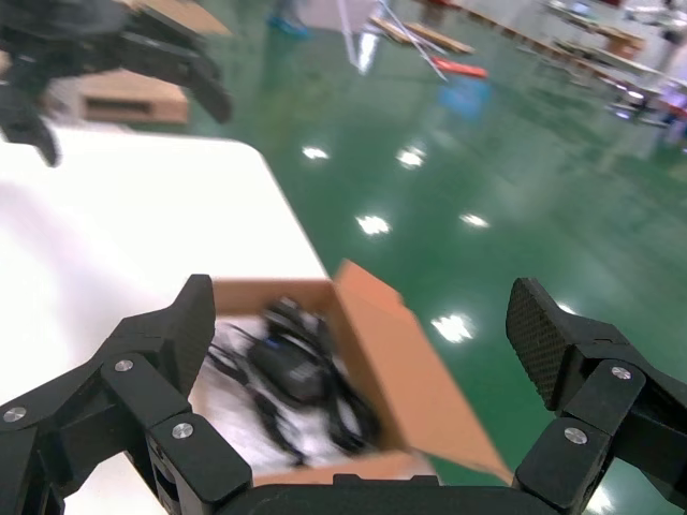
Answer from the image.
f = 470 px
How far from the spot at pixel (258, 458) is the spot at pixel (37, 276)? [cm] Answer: ~33.0 cm
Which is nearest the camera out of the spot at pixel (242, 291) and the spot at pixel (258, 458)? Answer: The spot at pixel (258, 458)
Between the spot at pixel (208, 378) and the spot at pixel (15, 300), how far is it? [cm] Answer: ~22.6 cm
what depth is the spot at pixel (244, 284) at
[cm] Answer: ~53.7 cm
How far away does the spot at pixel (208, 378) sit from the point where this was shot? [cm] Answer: ~47.7 cm
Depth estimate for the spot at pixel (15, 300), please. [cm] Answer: ~49.0 cm
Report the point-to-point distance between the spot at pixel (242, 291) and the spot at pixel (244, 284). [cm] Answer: ~0.9 cm
